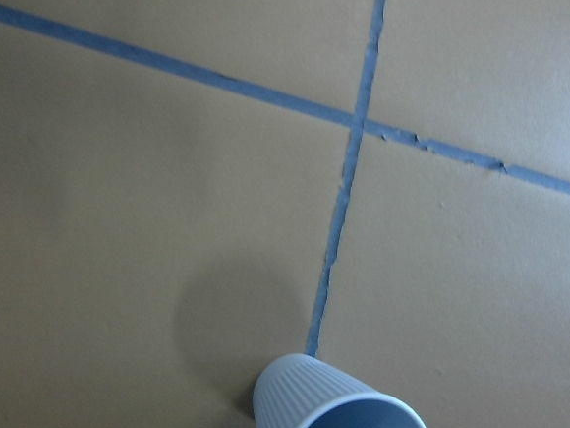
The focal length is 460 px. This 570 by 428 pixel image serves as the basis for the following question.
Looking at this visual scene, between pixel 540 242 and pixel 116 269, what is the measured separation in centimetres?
32.4

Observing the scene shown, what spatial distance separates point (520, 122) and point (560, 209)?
8.1cm

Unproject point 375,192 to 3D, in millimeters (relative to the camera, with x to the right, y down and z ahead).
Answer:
(66, -16, 330)

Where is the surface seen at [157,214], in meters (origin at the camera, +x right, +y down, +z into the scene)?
(-0.080, 0.000, 0.289)

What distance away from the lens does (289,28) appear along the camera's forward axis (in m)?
0.311

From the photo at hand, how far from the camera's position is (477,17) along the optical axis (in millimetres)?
351

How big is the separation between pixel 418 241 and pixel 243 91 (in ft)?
0.546

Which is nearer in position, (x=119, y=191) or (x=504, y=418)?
(x=119, y=191)

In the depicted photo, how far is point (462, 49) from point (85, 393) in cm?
35.4

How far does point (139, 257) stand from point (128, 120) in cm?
8.5

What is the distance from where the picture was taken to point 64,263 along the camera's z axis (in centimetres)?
27.5

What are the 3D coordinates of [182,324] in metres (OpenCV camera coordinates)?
(-0.066, 0.070, 0.294)

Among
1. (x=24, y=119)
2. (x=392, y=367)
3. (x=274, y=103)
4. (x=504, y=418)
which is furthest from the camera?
(x=504, y=418)

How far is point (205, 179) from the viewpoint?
0.975 feet

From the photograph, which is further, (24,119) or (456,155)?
(456,155)

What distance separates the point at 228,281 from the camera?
30.2cm

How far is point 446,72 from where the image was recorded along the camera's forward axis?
0.345m

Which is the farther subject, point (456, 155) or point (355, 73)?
point (456, 155)

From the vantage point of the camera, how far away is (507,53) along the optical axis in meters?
0.359

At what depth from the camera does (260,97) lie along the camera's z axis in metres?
0.307

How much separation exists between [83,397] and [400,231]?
236mm

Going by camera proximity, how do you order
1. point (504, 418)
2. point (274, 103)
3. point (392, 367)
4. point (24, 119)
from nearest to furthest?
point (24, 119) → point (274, 103) → point (392, 367) → point (504, 418)

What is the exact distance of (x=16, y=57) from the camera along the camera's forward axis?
0.268 metres
